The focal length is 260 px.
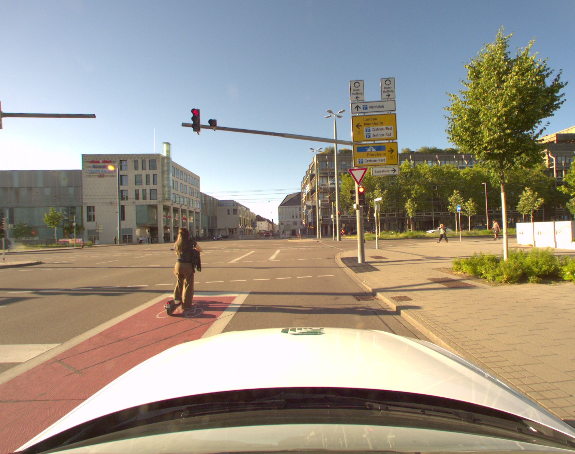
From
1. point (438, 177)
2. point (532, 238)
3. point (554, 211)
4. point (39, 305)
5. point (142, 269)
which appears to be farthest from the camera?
point (554, 211)

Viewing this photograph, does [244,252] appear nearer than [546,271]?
No

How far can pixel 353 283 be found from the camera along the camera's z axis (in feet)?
23.5

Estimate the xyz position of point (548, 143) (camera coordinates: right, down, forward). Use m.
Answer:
(6.90, -2.16, 6.55)

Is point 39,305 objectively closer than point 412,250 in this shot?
Yes

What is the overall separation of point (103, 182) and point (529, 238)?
7526 centimetres

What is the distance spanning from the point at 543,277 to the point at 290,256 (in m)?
10.8

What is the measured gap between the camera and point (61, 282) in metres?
8.43

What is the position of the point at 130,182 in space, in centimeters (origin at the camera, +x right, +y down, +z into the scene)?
(-3665, -1033, 6306)

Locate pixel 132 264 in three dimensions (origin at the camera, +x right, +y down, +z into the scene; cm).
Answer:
(-743, 180, 1295)

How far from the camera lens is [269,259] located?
13.4 m

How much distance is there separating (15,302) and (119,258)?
37.4ft

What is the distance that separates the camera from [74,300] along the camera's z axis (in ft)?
20.1

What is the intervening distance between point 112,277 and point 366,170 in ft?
34.1

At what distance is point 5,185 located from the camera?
62.3 meters

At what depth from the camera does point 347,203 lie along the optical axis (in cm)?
5810

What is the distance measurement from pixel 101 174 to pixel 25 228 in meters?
18.3

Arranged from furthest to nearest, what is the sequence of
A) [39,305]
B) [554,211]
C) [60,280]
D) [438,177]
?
[554,211] > [438,177] > [60,280] > [39,305]

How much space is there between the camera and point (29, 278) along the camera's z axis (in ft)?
31.1

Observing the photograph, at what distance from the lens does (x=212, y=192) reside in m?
34.1

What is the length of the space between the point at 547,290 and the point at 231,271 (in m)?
8.75

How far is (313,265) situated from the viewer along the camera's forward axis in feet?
35.4

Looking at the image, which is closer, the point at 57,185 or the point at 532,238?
the point at 532,238
